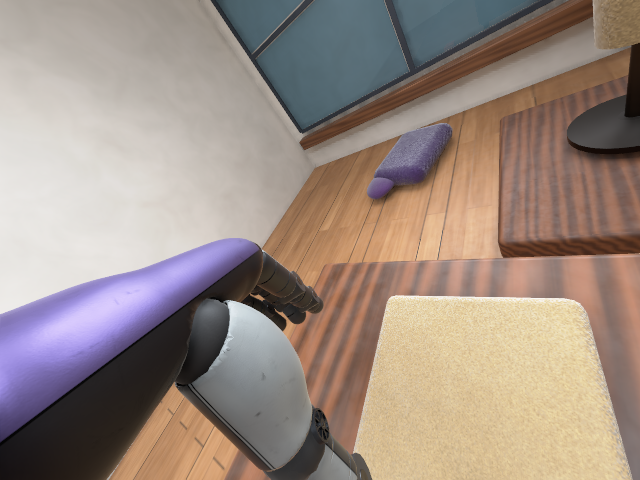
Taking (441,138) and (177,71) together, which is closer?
(441,138)

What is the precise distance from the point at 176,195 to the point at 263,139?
4.291ft

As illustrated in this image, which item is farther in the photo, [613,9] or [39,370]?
[613,9]

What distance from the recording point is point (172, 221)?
225.5cm

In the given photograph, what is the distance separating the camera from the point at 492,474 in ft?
0.82

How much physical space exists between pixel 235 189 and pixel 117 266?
1.28 m

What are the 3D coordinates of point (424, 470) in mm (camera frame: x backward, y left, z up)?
(-280, -117, -257)

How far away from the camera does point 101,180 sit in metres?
1.91

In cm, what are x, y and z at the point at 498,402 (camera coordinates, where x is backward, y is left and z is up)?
(-28.3, -20.1, -18.3)

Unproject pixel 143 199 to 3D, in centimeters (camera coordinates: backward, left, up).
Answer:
(-210.5, 148.2, 34.0)

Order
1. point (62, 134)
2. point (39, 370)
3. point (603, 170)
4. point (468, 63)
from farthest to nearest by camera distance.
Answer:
point (468, 63)
point (62, 134)
point (603, 170)
point (39, 370)

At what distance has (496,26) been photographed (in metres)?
1.89

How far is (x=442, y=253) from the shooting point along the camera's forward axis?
1.49 m

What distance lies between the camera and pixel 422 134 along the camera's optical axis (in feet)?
7.27

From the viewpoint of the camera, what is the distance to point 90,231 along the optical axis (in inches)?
72.52

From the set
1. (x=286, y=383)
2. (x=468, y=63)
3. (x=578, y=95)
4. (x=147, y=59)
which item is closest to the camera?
(x=286, y=383)

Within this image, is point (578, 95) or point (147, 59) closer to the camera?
point (578, 95)

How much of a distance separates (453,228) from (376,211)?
27.49 inches

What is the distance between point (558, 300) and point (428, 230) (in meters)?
1.43

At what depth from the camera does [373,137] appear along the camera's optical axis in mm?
3025

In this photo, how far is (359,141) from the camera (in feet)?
10.30

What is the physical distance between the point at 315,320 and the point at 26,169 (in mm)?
2277

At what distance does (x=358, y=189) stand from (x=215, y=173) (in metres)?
1.49
